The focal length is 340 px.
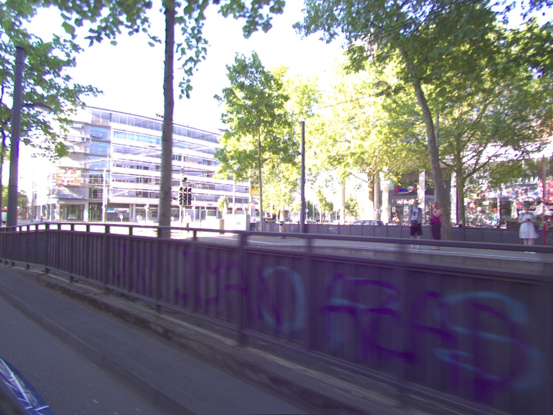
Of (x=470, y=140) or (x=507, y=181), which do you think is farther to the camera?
(x=507, y=181)

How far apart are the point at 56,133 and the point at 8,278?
8.35 m

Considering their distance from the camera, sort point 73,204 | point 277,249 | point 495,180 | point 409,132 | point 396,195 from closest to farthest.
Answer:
1. point 277,249
2. point 409,132
3. point 495,180
4. point 396,195
5. point 73,204

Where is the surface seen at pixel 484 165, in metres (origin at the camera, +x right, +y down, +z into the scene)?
(18.82, -3.71, 30.57)

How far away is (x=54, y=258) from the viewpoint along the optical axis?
6.47 meters

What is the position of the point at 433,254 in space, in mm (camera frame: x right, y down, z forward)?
(5118, 1495, 11065)

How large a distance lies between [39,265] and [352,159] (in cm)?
3244

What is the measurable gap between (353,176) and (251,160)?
15.9 meters

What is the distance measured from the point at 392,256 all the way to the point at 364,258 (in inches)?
41.0

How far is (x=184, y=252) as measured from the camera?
568 inches

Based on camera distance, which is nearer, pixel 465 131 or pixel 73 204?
pixel 465 131

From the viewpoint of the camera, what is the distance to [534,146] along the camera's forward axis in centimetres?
3110

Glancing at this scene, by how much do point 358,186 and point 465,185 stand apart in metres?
10.2

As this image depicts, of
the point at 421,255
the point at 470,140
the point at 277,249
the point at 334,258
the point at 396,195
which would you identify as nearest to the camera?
the point at 421,255

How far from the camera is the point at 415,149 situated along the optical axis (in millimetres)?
35005

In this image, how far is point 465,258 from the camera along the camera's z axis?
1042 cm

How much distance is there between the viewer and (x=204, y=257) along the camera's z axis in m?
12.8

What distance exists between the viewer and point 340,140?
34.7m

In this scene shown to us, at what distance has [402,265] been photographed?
10.9m

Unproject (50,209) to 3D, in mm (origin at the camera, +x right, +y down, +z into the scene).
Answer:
(-50938, 346, 79453)

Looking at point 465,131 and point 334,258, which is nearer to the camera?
point 334,258

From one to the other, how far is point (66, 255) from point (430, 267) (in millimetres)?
9460

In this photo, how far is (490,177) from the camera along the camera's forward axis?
30.0 meters
